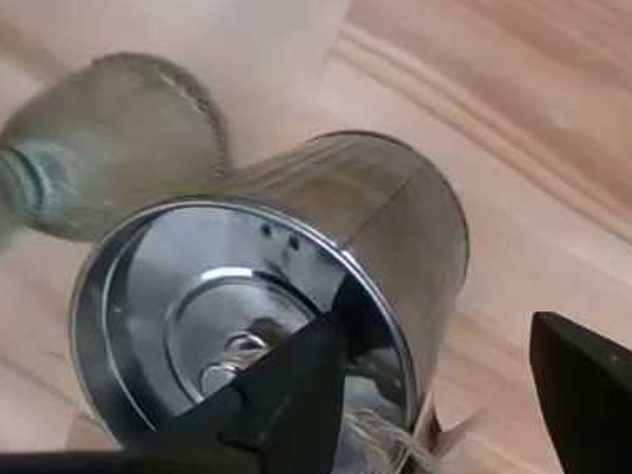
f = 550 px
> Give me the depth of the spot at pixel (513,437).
The camera is 0.190 meters from the spot at pixel (513,437).
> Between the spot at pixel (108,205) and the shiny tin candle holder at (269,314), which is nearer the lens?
Pretty sure it's the shiny tin candle holder at (269,314).
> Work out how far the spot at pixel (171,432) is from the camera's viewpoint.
Close to 0.063 meters.
